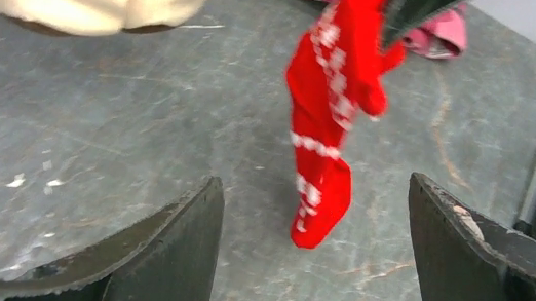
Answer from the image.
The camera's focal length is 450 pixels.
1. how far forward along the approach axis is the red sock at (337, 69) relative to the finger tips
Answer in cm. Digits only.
9.3
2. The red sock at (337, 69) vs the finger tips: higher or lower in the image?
higher
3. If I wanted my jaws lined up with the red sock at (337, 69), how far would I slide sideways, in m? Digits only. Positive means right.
0.011
